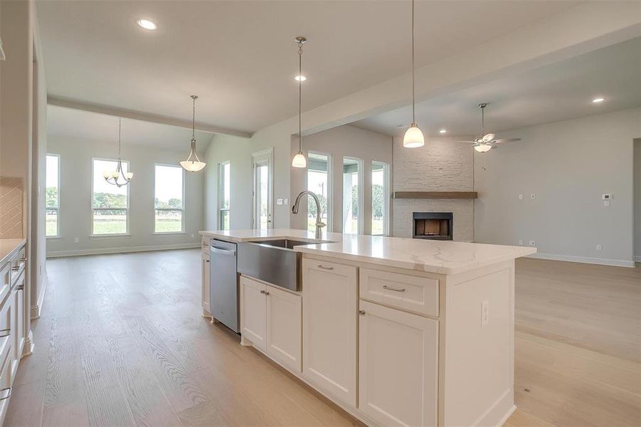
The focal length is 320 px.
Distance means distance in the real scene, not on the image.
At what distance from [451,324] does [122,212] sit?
9.05m

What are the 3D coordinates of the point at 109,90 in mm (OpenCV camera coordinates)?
(-3001, -1749, 4527)

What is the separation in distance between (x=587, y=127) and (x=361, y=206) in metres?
4.81

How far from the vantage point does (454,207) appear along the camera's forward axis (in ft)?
26.3

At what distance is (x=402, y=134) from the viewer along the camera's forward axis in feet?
25.4

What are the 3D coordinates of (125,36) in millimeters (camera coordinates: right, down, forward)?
(-1918, -1739, 3125)

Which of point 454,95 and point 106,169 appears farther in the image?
point 106,169

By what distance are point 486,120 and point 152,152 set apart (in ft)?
27.4

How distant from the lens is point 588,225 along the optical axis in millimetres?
6395

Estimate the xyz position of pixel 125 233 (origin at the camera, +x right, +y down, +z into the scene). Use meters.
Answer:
(-5.12, 0.51, 8.34)

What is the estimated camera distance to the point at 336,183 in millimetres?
6973

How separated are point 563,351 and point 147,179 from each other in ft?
30.4

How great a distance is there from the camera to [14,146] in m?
2.48

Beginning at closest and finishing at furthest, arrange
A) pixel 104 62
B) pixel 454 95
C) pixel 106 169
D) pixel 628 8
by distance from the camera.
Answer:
pixel 628 8
pixel 104 62
pixel 454 95
pixel 106 169

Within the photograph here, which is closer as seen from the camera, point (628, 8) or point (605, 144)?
point (628, 8)

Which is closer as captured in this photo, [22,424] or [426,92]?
[22,424]

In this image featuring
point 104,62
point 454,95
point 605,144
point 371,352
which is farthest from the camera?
point 605,144

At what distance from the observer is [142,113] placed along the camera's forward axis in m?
5.57

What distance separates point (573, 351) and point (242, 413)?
2543 mm

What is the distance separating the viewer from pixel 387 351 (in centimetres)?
150

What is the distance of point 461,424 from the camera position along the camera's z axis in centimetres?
139

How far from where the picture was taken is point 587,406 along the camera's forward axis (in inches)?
72.1

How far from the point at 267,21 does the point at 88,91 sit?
10.9 ft
